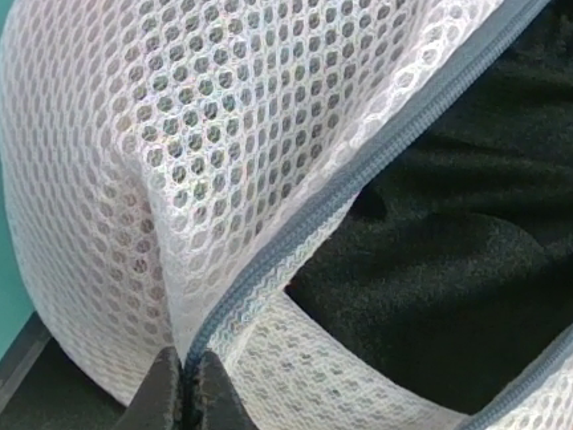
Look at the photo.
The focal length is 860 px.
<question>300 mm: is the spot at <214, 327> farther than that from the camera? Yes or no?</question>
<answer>No.</answer>
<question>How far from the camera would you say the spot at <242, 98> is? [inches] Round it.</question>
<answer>Its depth is about 6 in.</answer>
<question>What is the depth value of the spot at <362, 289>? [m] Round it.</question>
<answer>It's about 0.17 m away.</answer>
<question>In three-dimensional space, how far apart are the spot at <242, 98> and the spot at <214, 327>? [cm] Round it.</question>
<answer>Approximately 4 cm.</answer>
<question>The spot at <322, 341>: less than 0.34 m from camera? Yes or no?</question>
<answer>Yes.</answer>
